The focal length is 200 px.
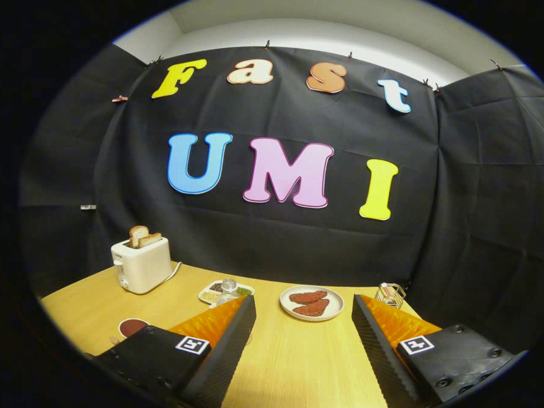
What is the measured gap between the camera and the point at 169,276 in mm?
599

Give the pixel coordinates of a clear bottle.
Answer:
(228, 289)

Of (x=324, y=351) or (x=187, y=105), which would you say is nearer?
(x=324, y=351)

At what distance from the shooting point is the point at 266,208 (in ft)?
2.549

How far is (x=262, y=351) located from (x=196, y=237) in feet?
2.048

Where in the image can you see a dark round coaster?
[133,327]

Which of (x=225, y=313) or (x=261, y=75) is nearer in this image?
(x=225, y=313)

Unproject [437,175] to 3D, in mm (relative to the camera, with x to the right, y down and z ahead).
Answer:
(779, -179, 702)

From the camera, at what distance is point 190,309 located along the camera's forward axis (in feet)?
1.423

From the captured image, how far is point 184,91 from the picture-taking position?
0.803m

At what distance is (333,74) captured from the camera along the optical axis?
737 millimetres

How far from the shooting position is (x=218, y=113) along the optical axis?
30.95 inches

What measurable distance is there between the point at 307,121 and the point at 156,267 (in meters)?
0.833

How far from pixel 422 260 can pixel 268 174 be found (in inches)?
32.94

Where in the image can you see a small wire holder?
(391, 294)

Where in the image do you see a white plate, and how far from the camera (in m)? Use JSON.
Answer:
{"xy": [312, 304], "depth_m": 0.498}

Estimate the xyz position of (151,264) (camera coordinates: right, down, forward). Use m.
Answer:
(-0.389, 0.203, 0.514)

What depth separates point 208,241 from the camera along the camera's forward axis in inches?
31.78

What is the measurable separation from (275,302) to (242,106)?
864 mm

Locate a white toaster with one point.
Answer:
(141, 264)

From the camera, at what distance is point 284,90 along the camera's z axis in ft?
2.486

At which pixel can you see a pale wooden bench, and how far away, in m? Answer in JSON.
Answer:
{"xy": [291, 360], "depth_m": 0.271}
